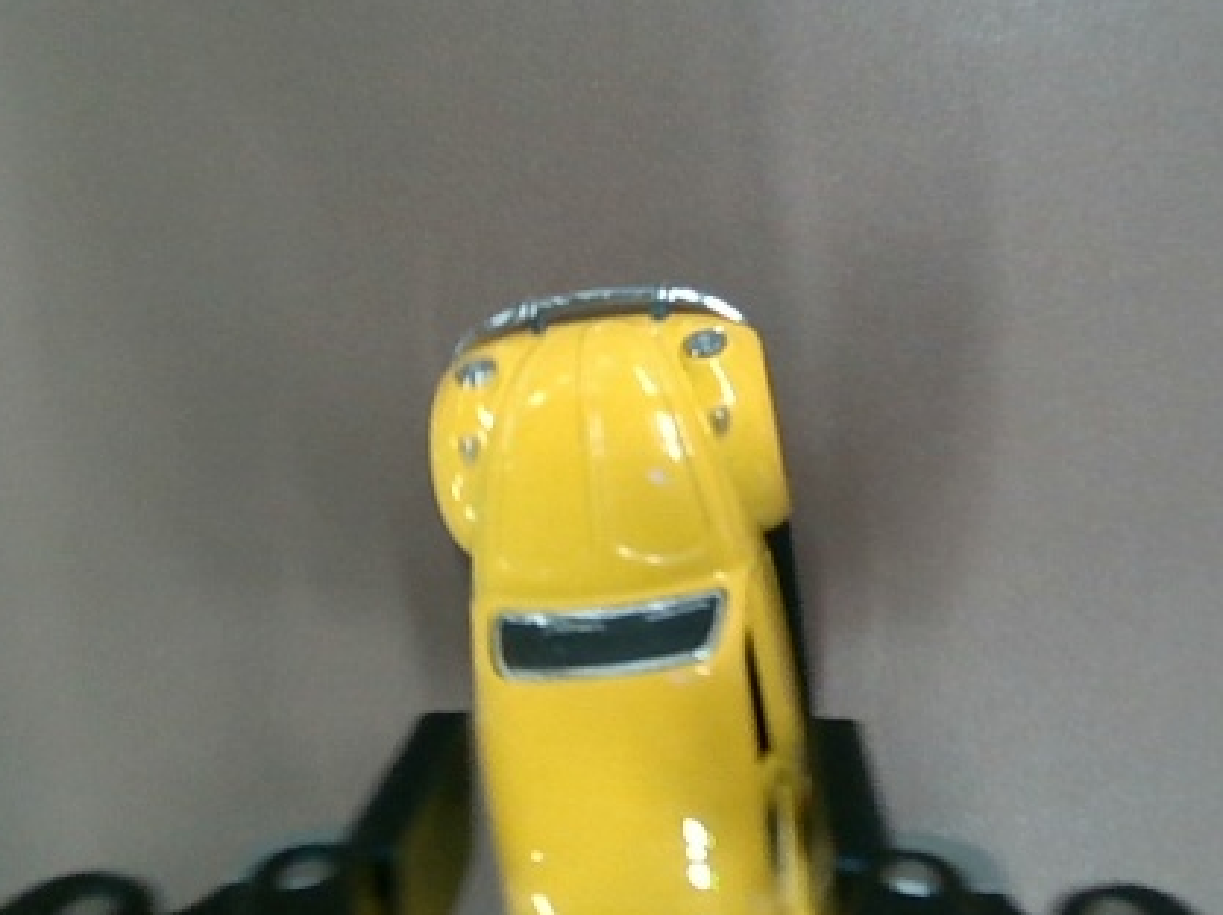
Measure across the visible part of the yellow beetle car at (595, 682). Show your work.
Physical size ~ 3.8 cm
Edge pixels: (475, 703), (796, 649)
Size in pixels = sqrt((796 - 475)**2 + (703 - 649)**2) = 326 px
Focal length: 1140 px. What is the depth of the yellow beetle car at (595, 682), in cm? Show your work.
Depth = focal length * physical size / size in pixels = 1140 * 3.8 / 326 = 13.3 cm
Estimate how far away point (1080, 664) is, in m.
0.166
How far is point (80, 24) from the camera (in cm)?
16.3
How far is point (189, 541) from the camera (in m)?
0.171
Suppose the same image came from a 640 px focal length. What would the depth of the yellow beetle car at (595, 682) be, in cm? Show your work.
Depth = focal length * physical size / size in pixels = 640 * 3.8 / 326 = 7.5 cm
